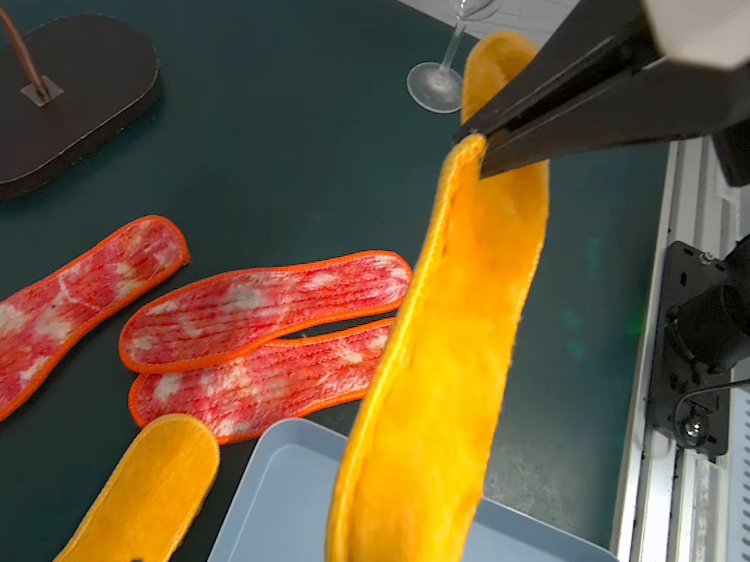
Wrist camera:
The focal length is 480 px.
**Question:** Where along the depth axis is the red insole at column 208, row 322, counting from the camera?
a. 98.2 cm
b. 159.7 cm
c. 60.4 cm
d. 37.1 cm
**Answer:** d

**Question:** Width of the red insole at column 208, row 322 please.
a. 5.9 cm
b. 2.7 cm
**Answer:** a

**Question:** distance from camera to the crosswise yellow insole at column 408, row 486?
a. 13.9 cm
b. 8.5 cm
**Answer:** a

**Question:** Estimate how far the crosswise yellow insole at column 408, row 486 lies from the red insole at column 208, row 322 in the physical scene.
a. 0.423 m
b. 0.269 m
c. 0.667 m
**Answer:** b

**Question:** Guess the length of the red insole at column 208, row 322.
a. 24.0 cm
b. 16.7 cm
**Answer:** a

